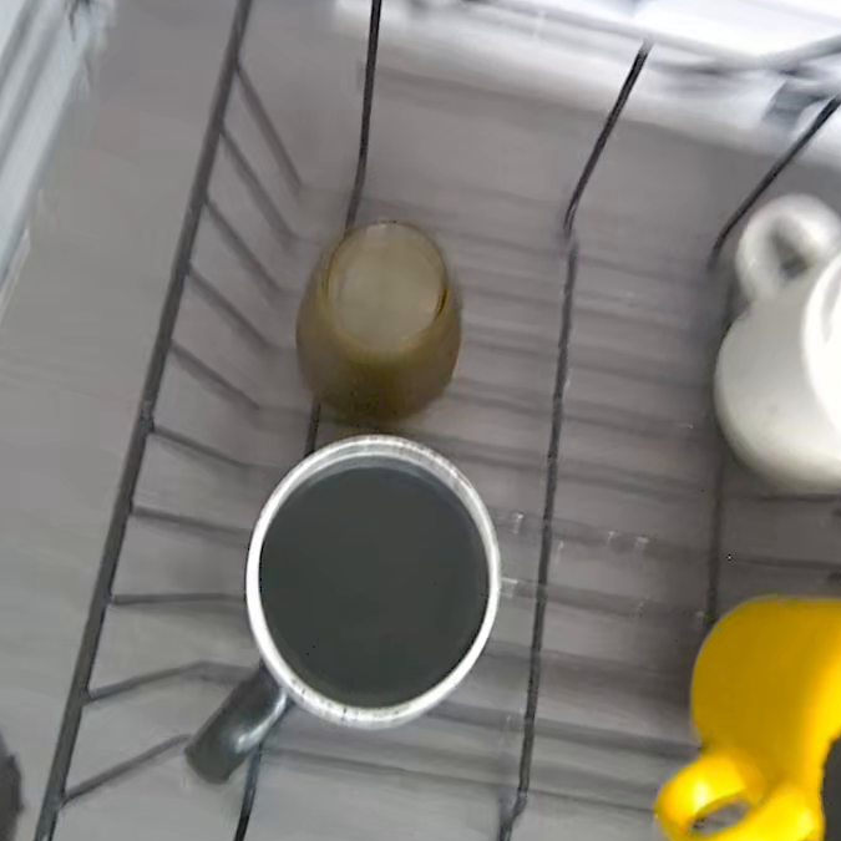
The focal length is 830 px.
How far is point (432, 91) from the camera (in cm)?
45.5
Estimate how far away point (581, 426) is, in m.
0.401
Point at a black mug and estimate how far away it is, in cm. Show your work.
Location: (374, 565)
Endpoints: (246, 592), (476, 661)
Apparent size = √((476 - 246)² + (661 - 592)²) = 240 px
Real size ≈ 7.3 cm
Depth = focal length × real size / apparent size = 830 × 7.3 / 240 = 25.2 cm
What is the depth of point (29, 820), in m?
0.330
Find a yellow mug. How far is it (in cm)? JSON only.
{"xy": [806, 668], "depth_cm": 28.1}
